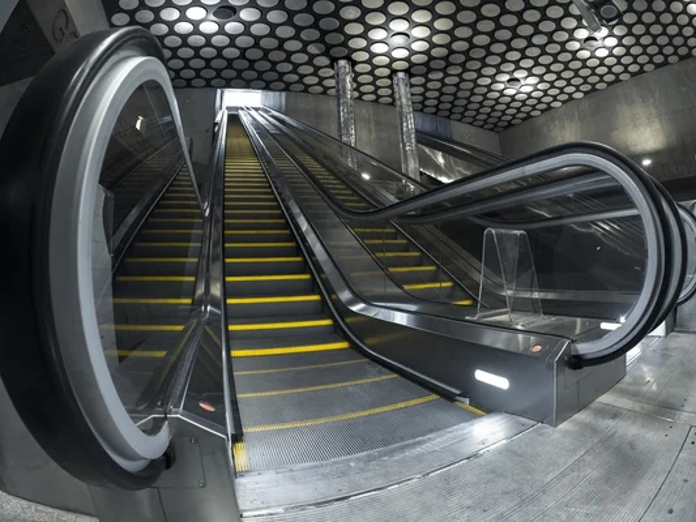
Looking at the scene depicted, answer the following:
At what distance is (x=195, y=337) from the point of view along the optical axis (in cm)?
166

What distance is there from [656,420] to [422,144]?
12.4m

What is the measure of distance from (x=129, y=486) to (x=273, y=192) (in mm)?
5967

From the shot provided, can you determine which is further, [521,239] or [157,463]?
[521,239]

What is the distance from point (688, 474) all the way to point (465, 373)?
989 mm

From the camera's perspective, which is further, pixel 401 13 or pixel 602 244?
pixel 401 13

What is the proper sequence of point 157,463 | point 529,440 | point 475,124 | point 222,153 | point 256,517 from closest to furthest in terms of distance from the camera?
point 157,463
point 256,517
point 529,440
point 222,153
point 475,124

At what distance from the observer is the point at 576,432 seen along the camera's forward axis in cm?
166

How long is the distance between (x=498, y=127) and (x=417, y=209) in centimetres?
1394

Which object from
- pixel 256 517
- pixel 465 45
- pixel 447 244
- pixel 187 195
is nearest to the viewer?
pixel 256 517

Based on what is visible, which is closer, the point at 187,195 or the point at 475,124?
the point at 187,195

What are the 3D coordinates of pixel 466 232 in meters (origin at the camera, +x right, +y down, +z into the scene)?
(0.89, -0.21, 2.77)

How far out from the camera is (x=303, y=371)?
2533mm

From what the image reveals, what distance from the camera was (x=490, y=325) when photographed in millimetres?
2233

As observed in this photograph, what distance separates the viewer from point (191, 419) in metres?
0.87

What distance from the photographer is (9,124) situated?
59cm

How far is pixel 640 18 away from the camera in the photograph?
8475 mm

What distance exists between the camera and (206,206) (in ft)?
10.2

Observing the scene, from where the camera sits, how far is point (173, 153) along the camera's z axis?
193 cm

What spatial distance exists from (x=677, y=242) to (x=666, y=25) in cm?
1036

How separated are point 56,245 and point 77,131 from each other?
21 centimetres

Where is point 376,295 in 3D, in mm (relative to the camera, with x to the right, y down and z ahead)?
(259, 317, 3337)

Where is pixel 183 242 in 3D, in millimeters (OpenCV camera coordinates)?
(-921, -106, 1991)
